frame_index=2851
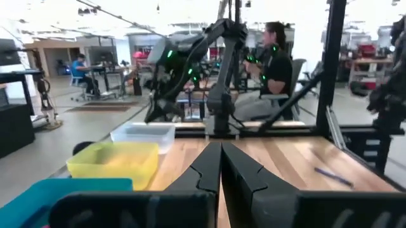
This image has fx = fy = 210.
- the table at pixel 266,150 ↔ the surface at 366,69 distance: 5.48 metres
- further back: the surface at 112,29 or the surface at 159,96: the surface at 112,29
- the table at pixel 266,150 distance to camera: 0.64 metres
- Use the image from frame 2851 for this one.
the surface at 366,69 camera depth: 4.67 metres
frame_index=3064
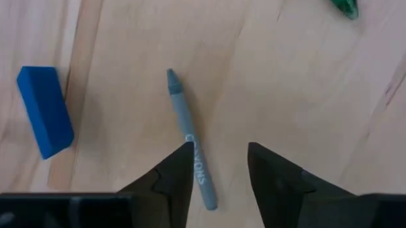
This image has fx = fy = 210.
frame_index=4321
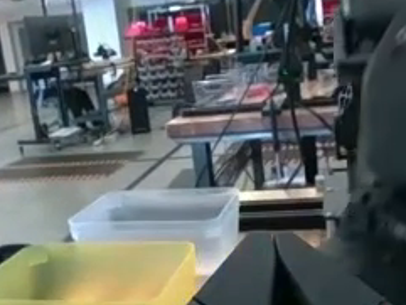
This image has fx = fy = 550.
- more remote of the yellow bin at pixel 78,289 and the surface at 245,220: the surface at 245,220
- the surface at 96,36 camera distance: 5.38 metres
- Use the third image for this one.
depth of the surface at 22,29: 5.21 metres
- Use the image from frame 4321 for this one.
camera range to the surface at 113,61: 5.32 metres
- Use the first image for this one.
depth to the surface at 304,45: 3.97 metres
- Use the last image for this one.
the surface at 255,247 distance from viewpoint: 0.09 metres
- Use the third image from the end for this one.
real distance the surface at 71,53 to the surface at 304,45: 5.01 metres
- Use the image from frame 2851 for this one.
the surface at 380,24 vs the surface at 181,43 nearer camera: the surface at 181,43
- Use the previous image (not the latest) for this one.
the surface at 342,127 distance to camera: 0.14 metres
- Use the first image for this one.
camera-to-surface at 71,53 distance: 4.62 metres
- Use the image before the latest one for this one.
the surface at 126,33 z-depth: 0.13 metres
